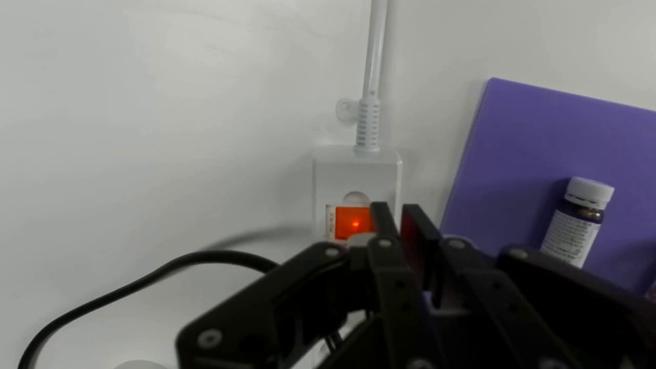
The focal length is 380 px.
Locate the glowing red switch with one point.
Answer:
(353, 218)

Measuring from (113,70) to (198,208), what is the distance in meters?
0.10

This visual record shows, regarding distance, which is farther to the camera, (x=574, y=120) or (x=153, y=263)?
(x=153, y=263)

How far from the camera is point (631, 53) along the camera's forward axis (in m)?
0.22

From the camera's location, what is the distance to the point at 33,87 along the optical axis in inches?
9.22

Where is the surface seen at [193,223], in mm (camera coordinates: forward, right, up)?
(255, -92, -25)

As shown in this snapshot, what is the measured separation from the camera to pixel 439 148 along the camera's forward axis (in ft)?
0.77

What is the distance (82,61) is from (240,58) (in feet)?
0.32

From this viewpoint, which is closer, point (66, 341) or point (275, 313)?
point (275, 313)

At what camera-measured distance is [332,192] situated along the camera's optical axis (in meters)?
0.21

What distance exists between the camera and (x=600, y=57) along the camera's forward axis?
217 mm

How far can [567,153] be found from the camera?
0.760ft

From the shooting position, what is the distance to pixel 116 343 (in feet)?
0.93

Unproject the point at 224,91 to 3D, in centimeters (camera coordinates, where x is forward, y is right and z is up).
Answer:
(23.0, -6.5, 5.8)

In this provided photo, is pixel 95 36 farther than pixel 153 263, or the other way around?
pixel 153 263

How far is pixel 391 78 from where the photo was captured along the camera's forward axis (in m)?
0.23

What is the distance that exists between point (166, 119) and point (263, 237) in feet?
0.32

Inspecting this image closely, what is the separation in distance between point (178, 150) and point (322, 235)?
0.11 m
